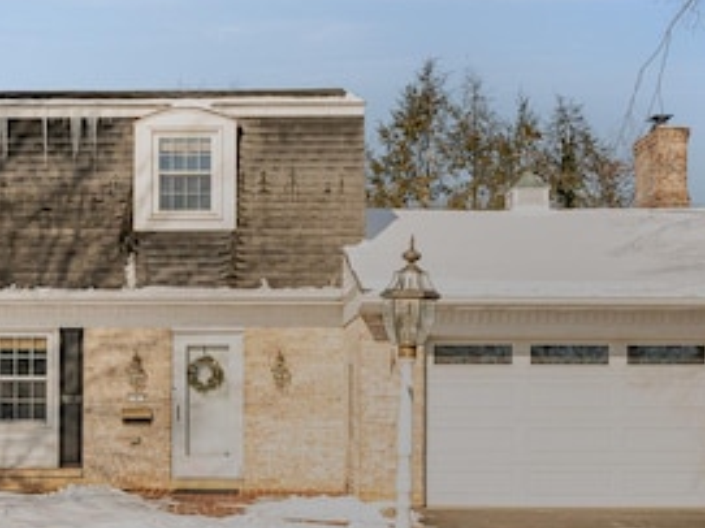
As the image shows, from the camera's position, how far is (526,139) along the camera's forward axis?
33311mm

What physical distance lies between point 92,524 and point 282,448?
3.98 m

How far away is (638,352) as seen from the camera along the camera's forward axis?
13.9 metres

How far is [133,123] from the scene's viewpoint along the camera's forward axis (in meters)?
14.9

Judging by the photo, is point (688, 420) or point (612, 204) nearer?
point (688, 420)

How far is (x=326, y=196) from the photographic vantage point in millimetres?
14764

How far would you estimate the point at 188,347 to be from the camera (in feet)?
46.1

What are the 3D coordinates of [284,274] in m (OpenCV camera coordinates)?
(-1.03, 0.17, 14.27)

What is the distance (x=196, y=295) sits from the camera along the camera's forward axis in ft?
45.6

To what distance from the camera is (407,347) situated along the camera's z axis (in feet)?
17.7

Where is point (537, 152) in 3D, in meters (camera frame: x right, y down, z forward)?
(6.16, -3.68, 33.38)

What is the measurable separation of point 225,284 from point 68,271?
238 centimetres

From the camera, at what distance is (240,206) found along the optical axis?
48.1 feet

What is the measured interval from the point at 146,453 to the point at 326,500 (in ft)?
9.52

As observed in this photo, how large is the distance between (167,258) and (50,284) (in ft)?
5.89

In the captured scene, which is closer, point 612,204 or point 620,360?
point 620,360

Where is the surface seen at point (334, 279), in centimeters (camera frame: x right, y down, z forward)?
(-29, 25, 1427)

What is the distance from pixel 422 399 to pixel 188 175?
5.02 m

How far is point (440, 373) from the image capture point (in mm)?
13606

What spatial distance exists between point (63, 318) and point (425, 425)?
558 cm
